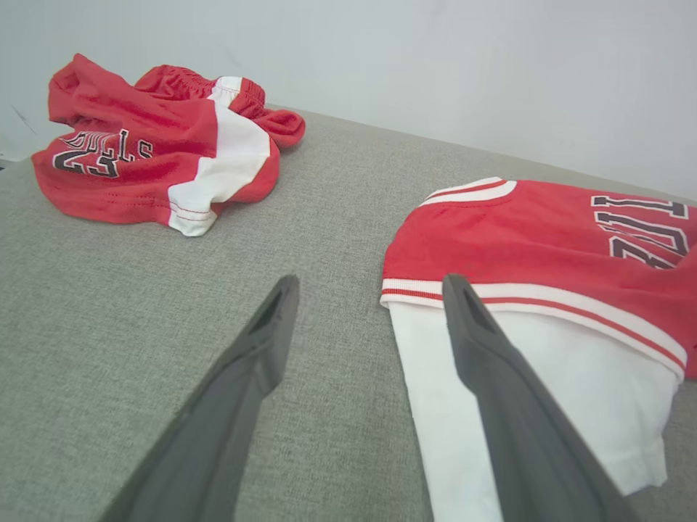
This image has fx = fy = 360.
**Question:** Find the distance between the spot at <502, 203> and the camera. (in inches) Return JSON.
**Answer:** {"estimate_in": 9.4}

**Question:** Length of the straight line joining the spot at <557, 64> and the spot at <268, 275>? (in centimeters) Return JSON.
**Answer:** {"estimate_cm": 57.7}

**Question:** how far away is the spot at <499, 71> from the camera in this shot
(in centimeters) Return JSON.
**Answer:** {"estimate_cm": 54.6}

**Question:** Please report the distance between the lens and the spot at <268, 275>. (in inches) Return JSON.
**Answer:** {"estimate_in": 8.5}

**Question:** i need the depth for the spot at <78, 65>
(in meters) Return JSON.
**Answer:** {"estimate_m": 0.282}

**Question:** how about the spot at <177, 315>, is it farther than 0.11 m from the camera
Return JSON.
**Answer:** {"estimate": true}

